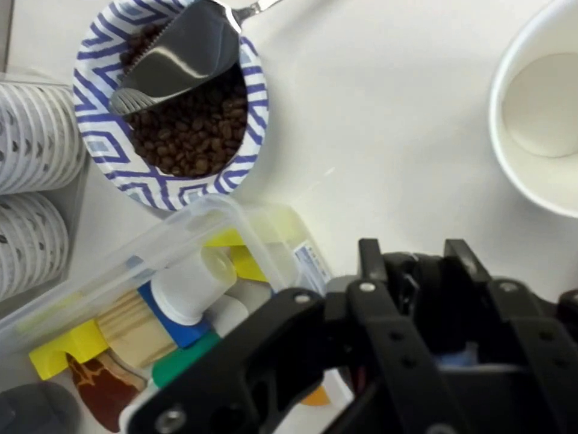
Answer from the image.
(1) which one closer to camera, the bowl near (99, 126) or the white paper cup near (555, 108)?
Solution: white paper cup
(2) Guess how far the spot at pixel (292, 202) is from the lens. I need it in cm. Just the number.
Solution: 33.4
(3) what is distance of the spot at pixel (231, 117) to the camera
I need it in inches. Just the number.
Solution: 12.5
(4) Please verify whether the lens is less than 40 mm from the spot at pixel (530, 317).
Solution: no
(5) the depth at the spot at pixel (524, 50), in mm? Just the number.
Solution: 182
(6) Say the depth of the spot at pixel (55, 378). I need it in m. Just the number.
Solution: 0.464
